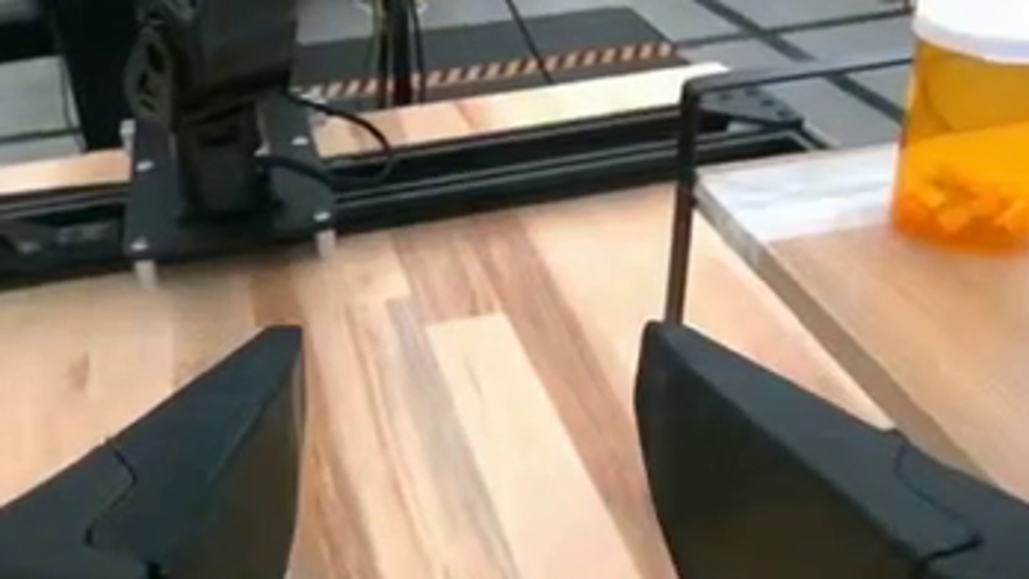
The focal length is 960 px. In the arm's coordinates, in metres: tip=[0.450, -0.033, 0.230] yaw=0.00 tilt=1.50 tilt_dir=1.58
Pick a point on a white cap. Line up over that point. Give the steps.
White cap: pixel (1000, 22)
Going straight down, the gripper lands: below the image
Error right in the image ≈ 0.149 m
Error up in the image ≈ 0.154 m
Image right, in the arm's axes = (cos(yaw), sin(yaw)) = (cos(0.00), sin(0.00)) = (1.000, 0.000)
Image up, in the arm's axes = (-sin(yaw), cos(yaw)) = (0.000, 1.000)
Move = error right × image right + error up × image up = 0.149 × (1.000, 0.000) + 0.154 × (0.000, 1.000) = (0.149, 0.154) m
New position = tip + move = (0.450, -0.033) + (0.149, 0.154) = (0.599, 0.121) m
Length of the move = √(0.149² + 0.154²) = 0.214 m
Lined up before moving (within 0.02 m)? 0.214 ≥ 0.02, so no
